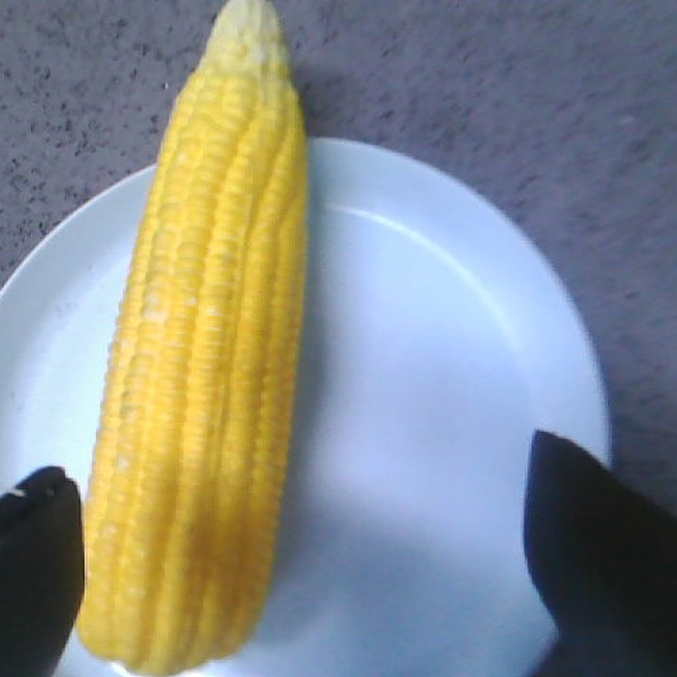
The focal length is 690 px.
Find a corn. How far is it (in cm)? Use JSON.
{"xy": [196, 408], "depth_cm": 16.1}
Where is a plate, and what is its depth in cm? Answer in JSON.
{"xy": [447, 346], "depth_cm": 21.0}
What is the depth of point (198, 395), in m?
0.161
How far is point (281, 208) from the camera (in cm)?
17.8
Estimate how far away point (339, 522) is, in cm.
19.8
